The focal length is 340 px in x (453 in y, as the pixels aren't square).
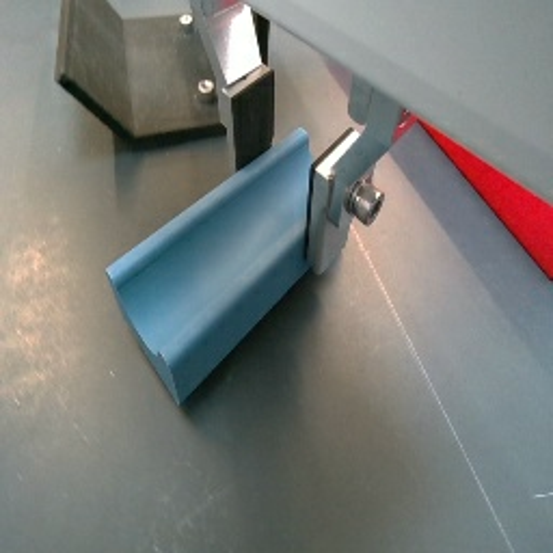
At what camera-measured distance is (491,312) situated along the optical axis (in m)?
0.153

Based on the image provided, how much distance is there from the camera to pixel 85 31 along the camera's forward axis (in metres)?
0.193

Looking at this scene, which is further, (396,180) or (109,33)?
(109,33)

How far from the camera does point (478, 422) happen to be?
0.127 m

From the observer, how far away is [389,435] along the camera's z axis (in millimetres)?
122

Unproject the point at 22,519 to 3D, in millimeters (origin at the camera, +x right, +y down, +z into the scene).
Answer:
(-76, 56, 102)

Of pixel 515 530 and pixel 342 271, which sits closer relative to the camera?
pixel 515 530

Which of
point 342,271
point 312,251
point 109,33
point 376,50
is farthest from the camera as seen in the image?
point 109,33

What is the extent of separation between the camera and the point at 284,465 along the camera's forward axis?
0.115 metres

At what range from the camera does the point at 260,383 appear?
129 millimetres

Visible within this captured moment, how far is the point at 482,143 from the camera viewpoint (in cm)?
5.4

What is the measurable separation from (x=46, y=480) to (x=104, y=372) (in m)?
0.031

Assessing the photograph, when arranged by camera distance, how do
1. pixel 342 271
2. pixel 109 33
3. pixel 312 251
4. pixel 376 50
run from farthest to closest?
1. pixel 109 33
2. pixel 342 271
3. pixel 312 251
4. pixel 376 50

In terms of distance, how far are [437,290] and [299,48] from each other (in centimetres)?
18.6

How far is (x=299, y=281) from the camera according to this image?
0.154 meters

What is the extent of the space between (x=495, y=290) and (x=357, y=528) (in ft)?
0.360

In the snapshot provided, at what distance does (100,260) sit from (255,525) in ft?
0.353

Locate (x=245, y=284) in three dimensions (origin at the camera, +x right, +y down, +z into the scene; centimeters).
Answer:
(-0.8, 0.2, 11.4)

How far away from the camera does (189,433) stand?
11.8cm

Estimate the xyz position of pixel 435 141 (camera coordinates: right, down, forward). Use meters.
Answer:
(0.106, -0.065, 0.216)

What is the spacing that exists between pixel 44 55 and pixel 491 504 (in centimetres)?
31.7

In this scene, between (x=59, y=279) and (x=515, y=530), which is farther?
(x=59, y=279)

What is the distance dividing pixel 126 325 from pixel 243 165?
0.070m
